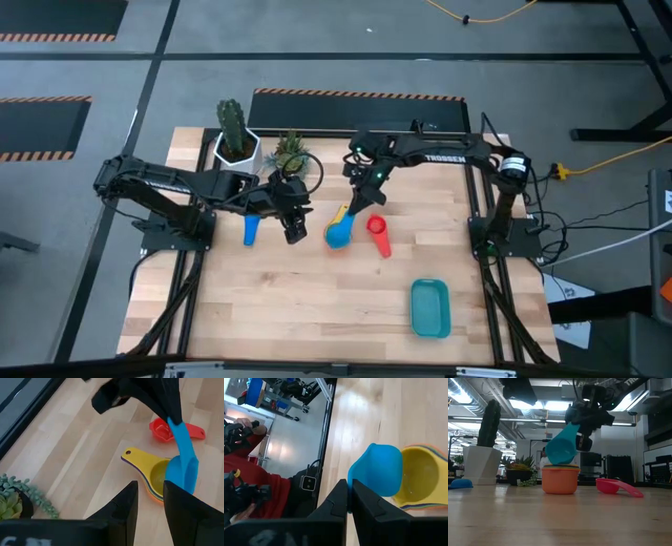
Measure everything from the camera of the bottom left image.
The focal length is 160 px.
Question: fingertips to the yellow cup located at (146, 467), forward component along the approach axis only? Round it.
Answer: 16 cm

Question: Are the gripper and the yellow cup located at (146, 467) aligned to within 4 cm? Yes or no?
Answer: no

